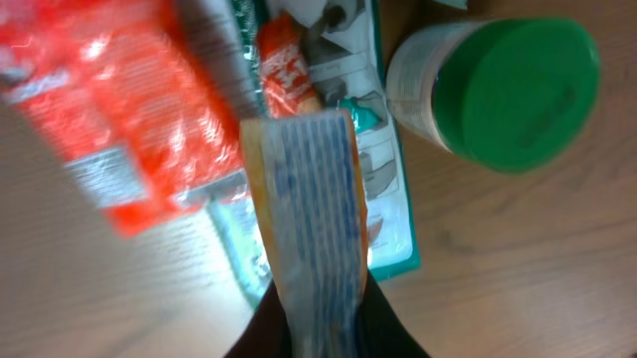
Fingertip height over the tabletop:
129mm.
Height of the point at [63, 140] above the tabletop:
29mm.
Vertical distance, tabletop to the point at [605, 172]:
0mm.
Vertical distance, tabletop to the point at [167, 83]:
47mm.
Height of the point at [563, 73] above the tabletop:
84mm.
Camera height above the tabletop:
202mm.
